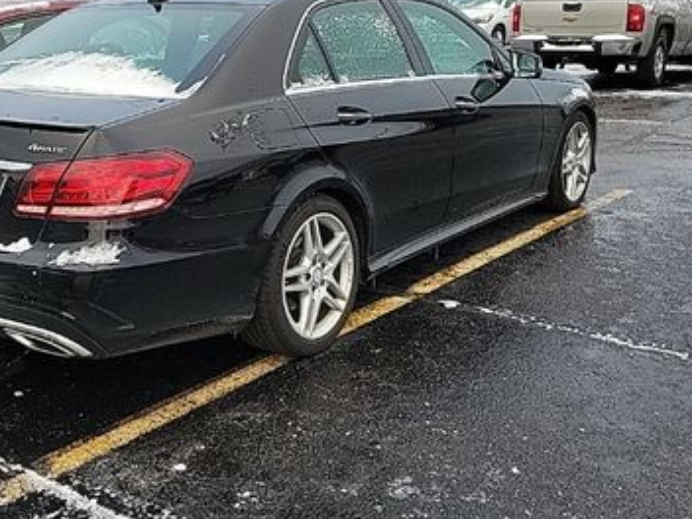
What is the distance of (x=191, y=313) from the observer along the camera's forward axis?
11.1ft

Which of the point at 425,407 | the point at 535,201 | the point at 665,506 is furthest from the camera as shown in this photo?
the point at 535,201

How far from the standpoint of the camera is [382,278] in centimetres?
515

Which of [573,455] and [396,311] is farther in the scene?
[396,311]

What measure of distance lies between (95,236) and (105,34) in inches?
54.8

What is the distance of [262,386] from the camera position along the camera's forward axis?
3745 mm

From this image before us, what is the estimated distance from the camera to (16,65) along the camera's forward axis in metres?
4.00

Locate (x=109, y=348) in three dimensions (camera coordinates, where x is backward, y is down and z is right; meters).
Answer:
(-3.18, 0.30, -0.80)

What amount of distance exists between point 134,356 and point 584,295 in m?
2.26

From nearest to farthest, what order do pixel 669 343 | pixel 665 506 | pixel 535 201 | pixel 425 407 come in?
pixel 665 506, pixel 425 407, pixel 669 343, pixel 535 201

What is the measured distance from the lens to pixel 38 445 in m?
3.21

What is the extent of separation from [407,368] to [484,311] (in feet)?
2.70

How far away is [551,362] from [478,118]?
153 centimetres

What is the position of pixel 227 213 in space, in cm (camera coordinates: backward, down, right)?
(-343, -17, -43)

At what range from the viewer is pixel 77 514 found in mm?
2799

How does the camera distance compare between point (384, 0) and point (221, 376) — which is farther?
point (384, 0)

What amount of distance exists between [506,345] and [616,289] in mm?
1019

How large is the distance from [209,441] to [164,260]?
64 centimetres

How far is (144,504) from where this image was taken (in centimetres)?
288

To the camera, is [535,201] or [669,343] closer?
[669,343]

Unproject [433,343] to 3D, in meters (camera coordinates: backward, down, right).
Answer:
(-4.23, 0.36, 0.37)

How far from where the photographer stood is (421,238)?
4730 mm

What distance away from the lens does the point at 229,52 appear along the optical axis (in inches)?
145
